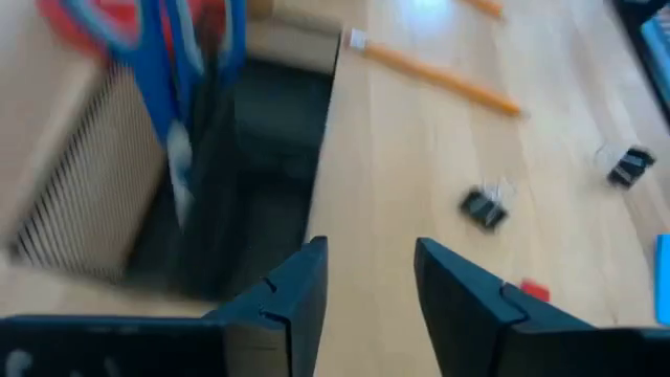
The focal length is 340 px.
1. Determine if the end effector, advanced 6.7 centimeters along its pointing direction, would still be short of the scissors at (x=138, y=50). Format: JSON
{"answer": false}
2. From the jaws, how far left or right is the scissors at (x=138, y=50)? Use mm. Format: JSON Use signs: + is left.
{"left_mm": 93}
